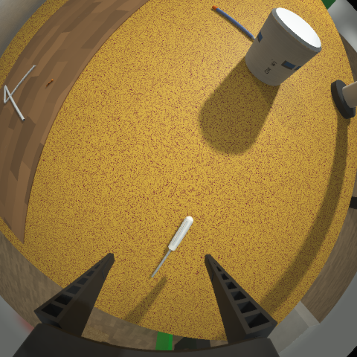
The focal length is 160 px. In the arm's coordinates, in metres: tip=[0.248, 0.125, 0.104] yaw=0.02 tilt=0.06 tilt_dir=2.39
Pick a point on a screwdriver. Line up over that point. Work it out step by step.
Screwdriver: pixel (176, 239)
Going straight down, the gripper lands at: (163, 237)
Error right in the image ≈ 0.017 m
Error up in the image ≈ 0.002 m
Image right, in the arm's axes = (cos(yaw), sin(yaw)) = (cos(0.02), sin(0.02)) = (1.000, 0.020)
Image up, in the arm's axes = (-sin(yaw), cos(yaw)) = (-0.020, 1.000)
Move = error right × image right + error up × image up = 0.017 × (1.000, 0.020) + 0.002 × (-0.020, 1.000) = (0.017, 0.002) m
Goal = tip + move = (0.248, 0.125) + (0.017, 0.002) = (0.265, 0.127) m
Length of the move = √(0.017² + 0.002²) = 0.017 m
Lined up already (within 0.02 m)? 0.017 < 0.02, so yes
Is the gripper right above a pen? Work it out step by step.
Pen: pixel (234, 22)
Going straight down, the gripper lands at: (163, 237)
Error right in the image ≈ 0.135 m
Error up in the image ≈ 0.362 m
Image right, in the arm's axes = (cos(yaw), sin(yaw)) = (cos(0.02), sin(0.02)) = (1.000, 0.020)
Image up, in the arm's axes = (-sin(yaw), cos(yaw)) = (-0.020, 1.000)
Move = error right × image right + error up × image up = 0.135 × (1.000, 0.020) + 0.362 × (-0.020, 1.000) = (0.128, 0.365) m
Goal = tip + move = (0.248, 0.125) + (0.128, 0.365) = (0.376, 0.490) m
Length of the move = √(0.128² + 0.365²) = 0.387 m
Lined up (within 0.02 m)? 0.387 ≥ 0.02, so no
